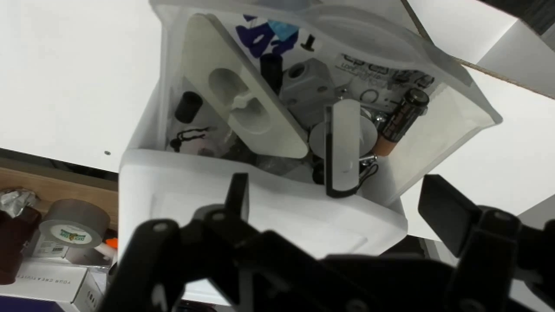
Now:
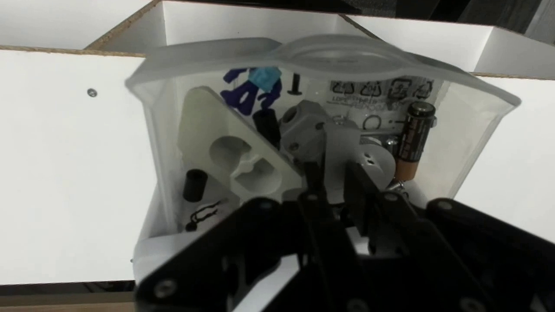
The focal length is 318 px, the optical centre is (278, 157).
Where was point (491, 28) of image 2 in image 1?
[515, 21]
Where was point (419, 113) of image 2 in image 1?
[413, 101]
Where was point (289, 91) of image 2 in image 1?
[303, 44]
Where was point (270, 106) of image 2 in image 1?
[281, 54]
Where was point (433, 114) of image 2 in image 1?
[426, 105]
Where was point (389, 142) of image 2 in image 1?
[378, 118]
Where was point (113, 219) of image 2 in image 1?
[94, 110]
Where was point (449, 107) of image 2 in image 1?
[441, 103]
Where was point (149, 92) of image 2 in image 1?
[170, 14]
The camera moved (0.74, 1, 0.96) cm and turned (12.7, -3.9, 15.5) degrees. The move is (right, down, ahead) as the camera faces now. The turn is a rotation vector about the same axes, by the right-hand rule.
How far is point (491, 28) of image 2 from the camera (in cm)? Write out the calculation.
Match in image 1: (515, 21)
Lens distortion: small
With the camera's turn undone = (515, 21) rotated by (-12.7, 3.9, -15.5) degrees = (492, 36)
Shift in y = 36 - 28 = 8 px, too small to triangulate
Depth: about 57.7 cm
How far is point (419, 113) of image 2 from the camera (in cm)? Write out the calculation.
Match in image 1: (413, 101)
Lens distortion: small
With the camera's turn undone = (413, 101) rotated by (-12.7, 3.9, -15.5) degrees = (424, 134)
Shift in y = 134 - 113 = 21 px
Pixels from centre = 134 - 157 = -23 px
Depth = (focal length * move down - pixels from centre * move ahead) / shift = (318 * 1 - (-23) * 0.96) / 21 = (318 - (-22.08)) / 21 = 340.08 / 21 = 16.2 cm
